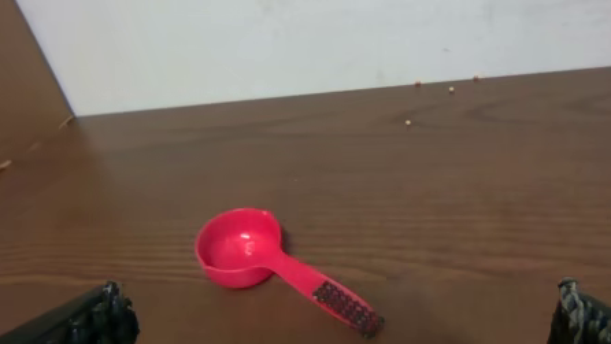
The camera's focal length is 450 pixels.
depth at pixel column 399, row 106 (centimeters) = 54
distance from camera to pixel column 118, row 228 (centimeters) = 44
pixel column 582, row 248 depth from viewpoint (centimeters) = 30
